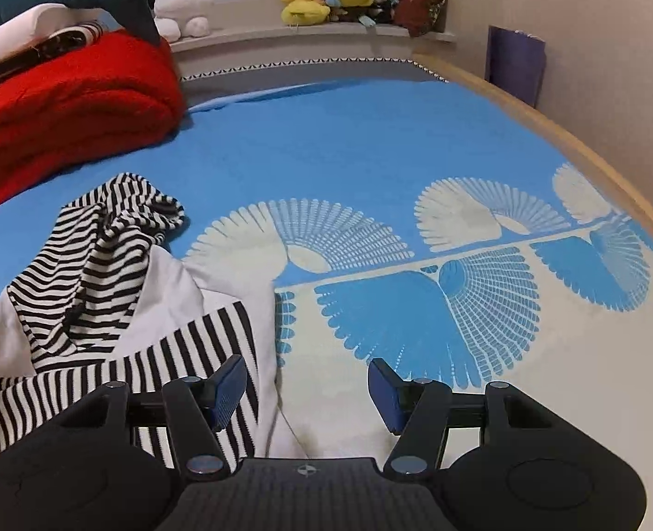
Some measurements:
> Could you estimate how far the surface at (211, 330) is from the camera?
Approx. 0.286 meters.
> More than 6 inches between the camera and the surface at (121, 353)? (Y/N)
Y.
